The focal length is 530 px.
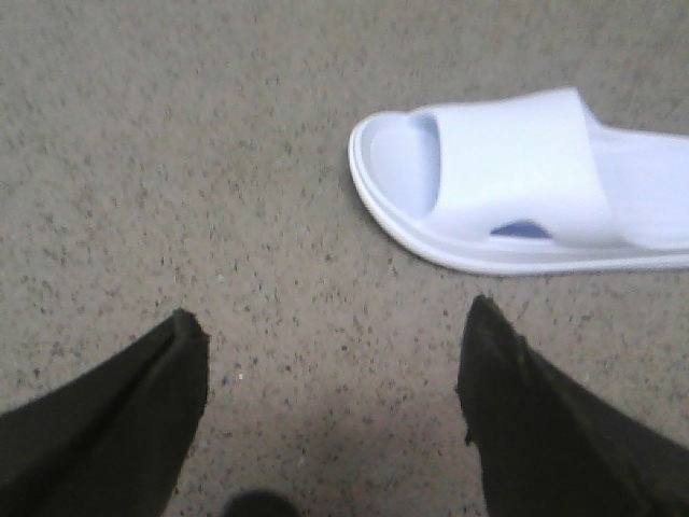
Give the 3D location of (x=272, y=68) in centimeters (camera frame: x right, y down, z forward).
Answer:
(-4.9, -11.2, 35.8)

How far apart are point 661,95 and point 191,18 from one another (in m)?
0.333

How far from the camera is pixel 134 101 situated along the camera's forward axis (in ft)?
1.092

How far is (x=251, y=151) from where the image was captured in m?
0.319

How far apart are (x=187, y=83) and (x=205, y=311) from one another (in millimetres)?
163

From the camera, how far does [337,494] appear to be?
0.731 ft

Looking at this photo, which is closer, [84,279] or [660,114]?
[84,279]

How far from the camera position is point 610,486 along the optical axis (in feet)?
0.223

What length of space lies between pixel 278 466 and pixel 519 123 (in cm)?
20.2

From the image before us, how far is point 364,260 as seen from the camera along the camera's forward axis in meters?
0.284

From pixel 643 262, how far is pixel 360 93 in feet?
0.643

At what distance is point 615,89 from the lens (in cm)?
36.7

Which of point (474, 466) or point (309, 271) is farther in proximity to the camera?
point (309, 271)

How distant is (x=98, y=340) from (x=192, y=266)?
5.5 cm

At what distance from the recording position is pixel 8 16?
36.8 centimetres

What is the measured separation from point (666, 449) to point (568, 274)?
9.15 inches

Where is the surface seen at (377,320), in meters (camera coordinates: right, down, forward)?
(0.016, 0.043, 0.266)

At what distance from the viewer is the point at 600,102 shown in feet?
1.175

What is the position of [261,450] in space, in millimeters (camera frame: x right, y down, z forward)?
(-37, 94, 230)

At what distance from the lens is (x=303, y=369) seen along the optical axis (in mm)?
250

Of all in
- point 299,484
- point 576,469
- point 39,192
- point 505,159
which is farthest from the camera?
point 39,192

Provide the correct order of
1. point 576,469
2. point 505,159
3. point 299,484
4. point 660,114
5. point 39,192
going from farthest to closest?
point 660,114
point 39,192
point 505,159
point 299,484
point 576,469

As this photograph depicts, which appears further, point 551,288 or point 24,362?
point 551,288
